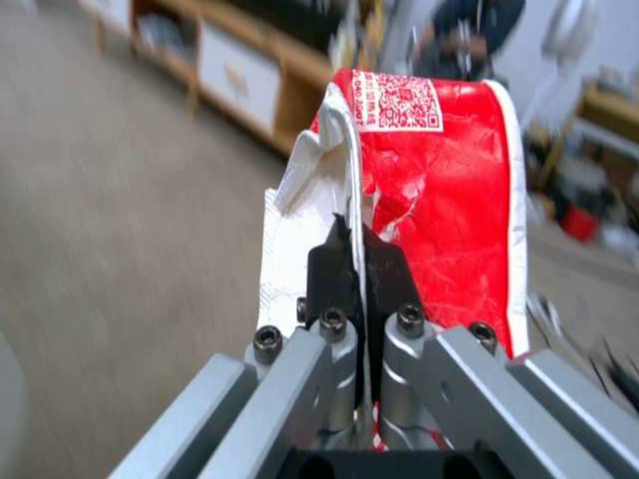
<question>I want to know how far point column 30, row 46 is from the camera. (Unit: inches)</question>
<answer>61.8 inches.</answer>
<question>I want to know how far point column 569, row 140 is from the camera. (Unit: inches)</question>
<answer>106.8 inches.</answer>
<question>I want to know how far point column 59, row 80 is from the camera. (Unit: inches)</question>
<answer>55.0 inches.</answer>
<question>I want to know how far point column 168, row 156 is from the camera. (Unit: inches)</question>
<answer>48.3 inches.</answer>
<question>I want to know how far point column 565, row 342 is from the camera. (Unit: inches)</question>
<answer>46.8 inches.</answer>
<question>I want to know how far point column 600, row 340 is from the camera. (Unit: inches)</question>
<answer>51.2 inches.</answer>
